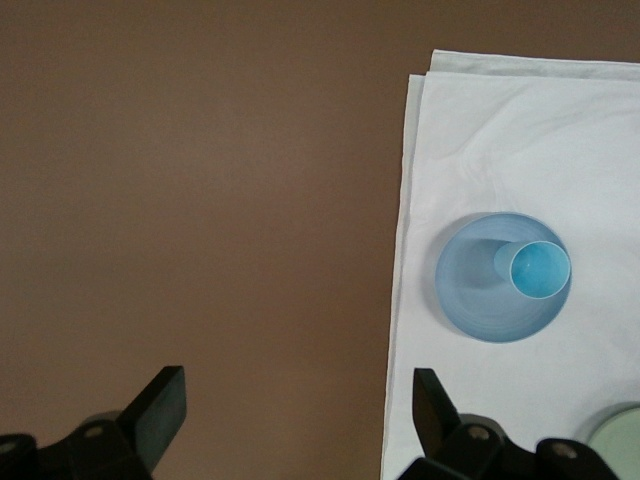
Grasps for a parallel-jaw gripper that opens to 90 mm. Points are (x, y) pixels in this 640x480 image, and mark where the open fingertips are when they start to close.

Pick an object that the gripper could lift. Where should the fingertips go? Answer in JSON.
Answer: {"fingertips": [[493, 255], [520, 260]]}

